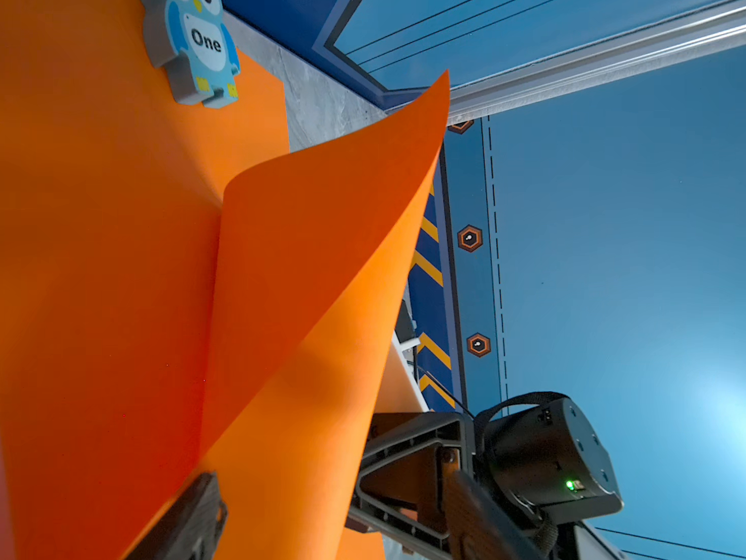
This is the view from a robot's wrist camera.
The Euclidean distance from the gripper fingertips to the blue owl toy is 21.9 centimeters.
